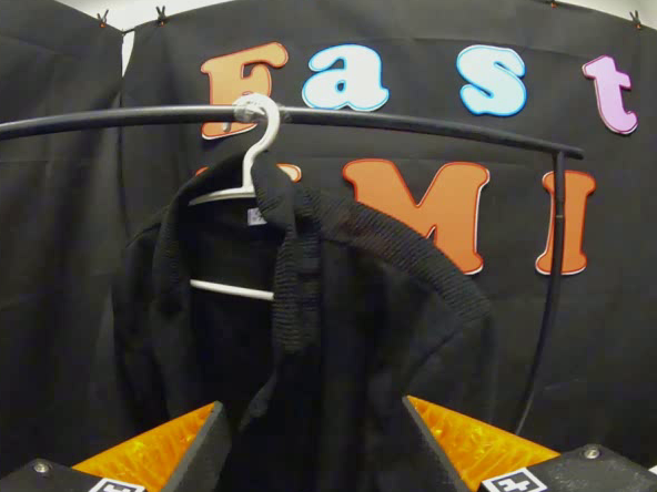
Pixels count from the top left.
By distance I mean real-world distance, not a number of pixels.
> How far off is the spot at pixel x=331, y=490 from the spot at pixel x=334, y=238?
30.0 cm.
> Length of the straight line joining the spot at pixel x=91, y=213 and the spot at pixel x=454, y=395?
122.8 cm.
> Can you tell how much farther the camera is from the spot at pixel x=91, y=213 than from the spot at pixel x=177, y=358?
68.5 cm.
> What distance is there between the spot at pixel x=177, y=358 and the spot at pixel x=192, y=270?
11.1 cm.
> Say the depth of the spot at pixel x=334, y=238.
28.3 cm.
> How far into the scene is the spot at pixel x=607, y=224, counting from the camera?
78.5 cm.
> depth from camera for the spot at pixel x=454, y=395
22.7 cm.
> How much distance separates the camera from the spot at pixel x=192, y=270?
36.9 cm.
